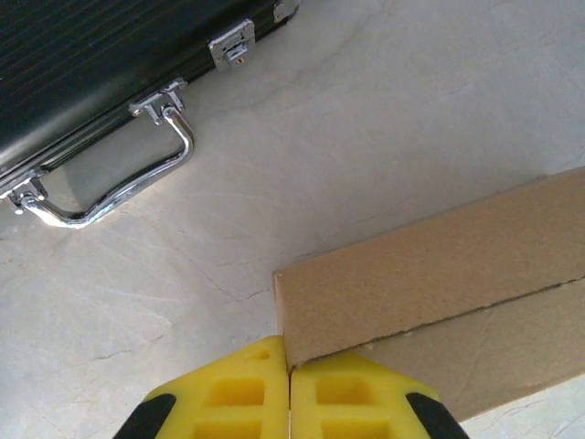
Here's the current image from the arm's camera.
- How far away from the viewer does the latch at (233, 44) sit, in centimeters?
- 19 centimeters
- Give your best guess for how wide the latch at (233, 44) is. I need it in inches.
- 1 inch
